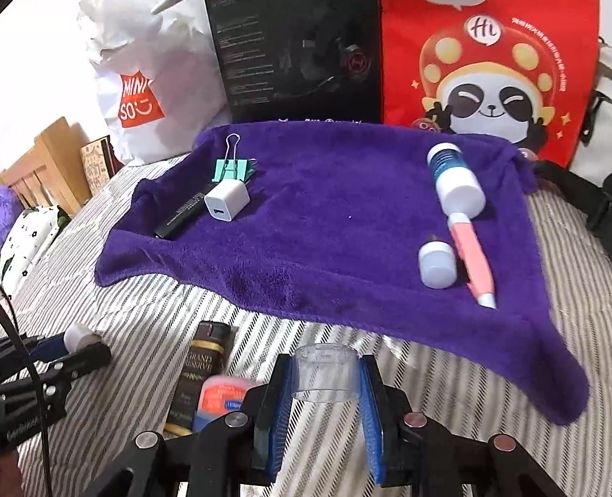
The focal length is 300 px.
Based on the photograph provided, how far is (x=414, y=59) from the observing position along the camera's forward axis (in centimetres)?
24.4

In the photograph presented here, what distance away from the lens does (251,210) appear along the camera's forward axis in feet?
0.865

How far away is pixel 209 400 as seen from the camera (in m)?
0.133

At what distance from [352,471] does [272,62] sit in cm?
39.9

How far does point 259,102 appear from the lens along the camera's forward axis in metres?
0.360

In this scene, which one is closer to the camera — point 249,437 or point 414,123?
point 249,437

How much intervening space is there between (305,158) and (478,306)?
242 millimetres

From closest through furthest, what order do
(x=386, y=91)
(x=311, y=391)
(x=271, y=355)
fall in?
(x=311, y=391) → (x=271, y=355) → (x=386, y=91)

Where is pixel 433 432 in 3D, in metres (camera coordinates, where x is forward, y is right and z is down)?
(0.064, 0.034, 0.049)

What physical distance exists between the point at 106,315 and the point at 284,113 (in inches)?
12.22

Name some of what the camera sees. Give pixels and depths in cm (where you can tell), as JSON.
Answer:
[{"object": "blue-and-white bottle", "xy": [455, 177], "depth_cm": 20.3}, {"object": "purple towel", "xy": [344, 230], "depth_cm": 22.5}, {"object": "pink pen", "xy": [470, 259], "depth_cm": 17.3}, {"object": "wooden headboard", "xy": [50, 163]}, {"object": "small white bottle", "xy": [437, 264], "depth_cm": 16.5}, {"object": "clear plastic cap", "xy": [327, 370]}]

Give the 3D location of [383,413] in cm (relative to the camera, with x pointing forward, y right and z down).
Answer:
(7.5, 2.3, 4.8)

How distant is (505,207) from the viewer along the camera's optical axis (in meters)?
0.201

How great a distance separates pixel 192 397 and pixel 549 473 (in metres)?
0.206

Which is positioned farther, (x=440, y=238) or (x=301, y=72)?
(x=301, y=72)

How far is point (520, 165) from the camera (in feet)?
0.717

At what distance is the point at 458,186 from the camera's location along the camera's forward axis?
0.196m

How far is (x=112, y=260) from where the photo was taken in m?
0.230
